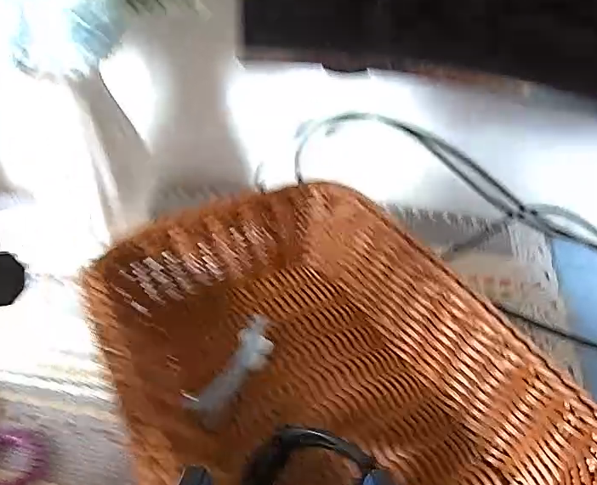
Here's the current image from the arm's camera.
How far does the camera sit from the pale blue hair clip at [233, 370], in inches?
11.3 inches
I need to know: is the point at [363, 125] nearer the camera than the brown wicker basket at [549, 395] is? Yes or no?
no
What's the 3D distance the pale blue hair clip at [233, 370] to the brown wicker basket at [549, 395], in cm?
17.3 centimetres
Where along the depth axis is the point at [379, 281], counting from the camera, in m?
0.338 metres
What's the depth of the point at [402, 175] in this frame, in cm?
44.8 centimetres
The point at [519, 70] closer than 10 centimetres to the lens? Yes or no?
no
